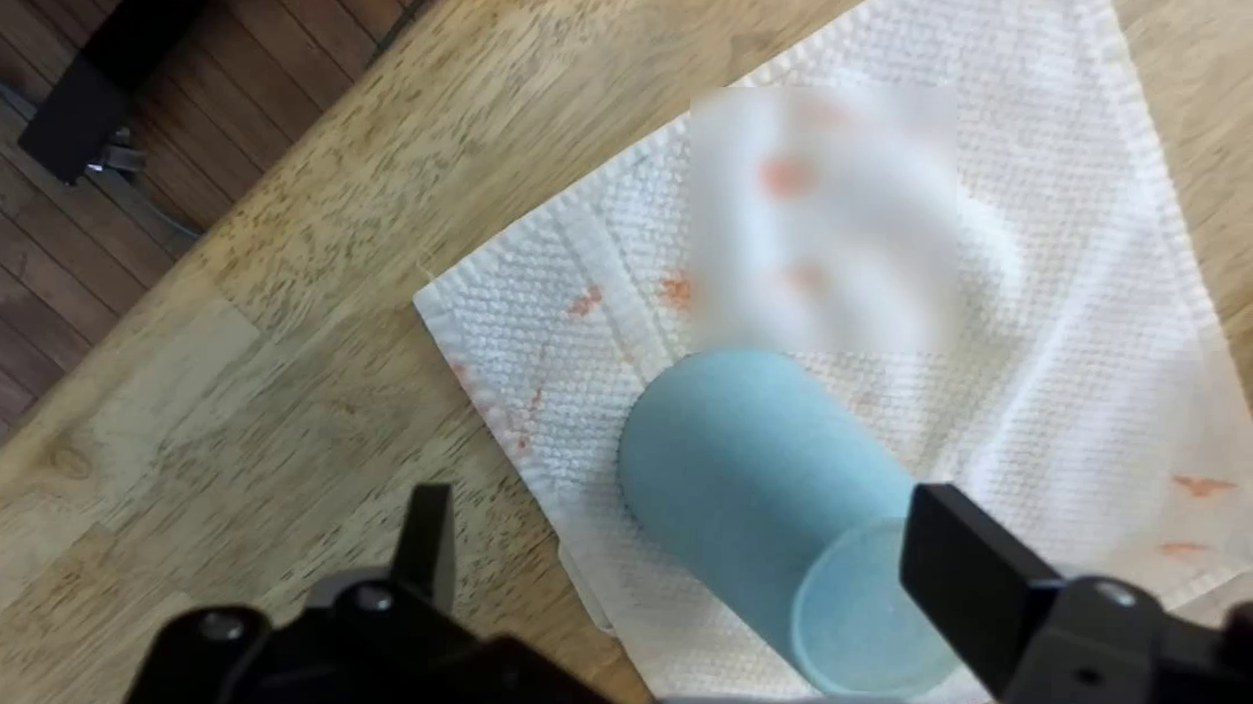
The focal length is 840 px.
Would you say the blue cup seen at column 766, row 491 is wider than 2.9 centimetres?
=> Yep
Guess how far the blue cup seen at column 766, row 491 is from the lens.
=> 238 millimetres
